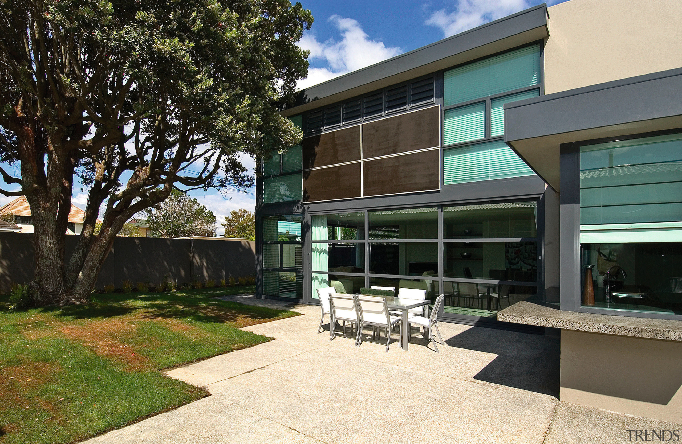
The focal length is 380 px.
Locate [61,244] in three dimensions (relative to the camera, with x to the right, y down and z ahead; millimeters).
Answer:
(-7299, 594, 9805)

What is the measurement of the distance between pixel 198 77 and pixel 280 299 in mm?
7477

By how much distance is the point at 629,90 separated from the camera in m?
3.63

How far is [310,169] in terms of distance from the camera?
1165 centimetres

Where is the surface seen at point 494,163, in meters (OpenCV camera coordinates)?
(3.39, -1.28, 8.29)

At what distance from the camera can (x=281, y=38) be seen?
1039 cm

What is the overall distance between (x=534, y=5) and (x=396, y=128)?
386 centimetres

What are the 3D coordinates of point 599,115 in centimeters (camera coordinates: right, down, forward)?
(259, -106, 377)

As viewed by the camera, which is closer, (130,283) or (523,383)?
(523,383)

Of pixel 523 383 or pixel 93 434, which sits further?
pixel 523 383

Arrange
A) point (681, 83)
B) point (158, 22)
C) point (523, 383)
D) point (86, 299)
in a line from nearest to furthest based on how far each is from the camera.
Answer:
point (681, 83) < point (523, 383) < point (158, 22) < point (86, 299)

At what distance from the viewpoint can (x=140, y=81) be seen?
7602 mm

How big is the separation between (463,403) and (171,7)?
28.9ft

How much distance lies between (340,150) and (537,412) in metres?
8.32

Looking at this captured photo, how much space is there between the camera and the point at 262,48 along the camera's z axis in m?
9.40

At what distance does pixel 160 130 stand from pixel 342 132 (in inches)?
198

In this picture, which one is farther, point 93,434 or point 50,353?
point 50,353

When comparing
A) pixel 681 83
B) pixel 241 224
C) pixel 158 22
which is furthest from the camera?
pixel 241 224

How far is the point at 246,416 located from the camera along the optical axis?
3.99m

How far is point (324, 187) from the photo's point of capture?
37.0 feet

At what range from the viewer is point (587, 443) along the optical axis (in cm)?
345

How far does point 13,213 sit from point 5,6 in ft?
102

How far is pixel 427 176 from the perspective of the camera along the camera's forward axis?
920cm
